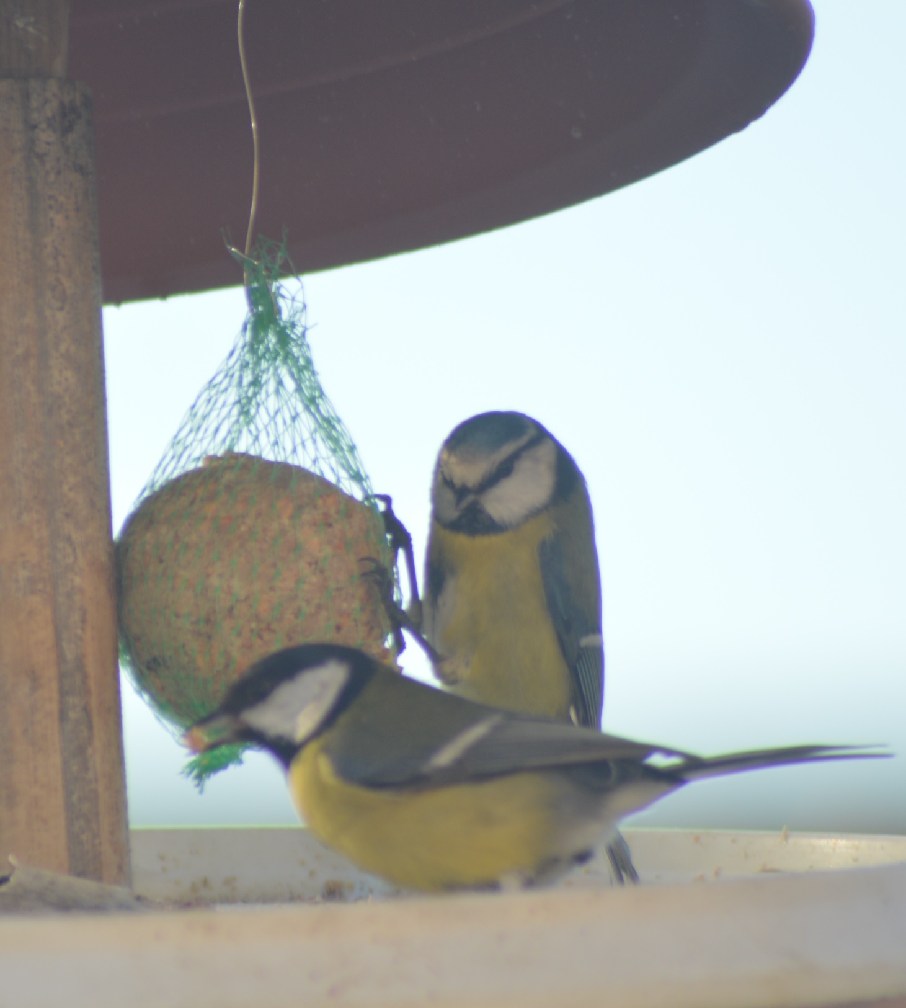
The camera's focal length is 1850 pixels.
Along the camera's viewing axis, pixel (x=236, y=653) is 36.8 centimetres out.
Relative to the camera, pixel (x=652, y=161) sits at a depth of 40.1 centimetres.
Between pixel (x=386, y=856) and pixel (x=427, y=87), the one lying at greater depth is pixel (x=427, y=87).
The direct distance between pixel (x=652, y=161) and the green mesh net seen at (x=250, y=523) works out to 11.9 centimetres.
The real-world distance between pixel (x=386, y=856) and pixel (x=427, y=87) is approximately 17.0 centimetres.
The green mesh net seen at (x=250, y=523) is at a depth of 37.2 centimetres.
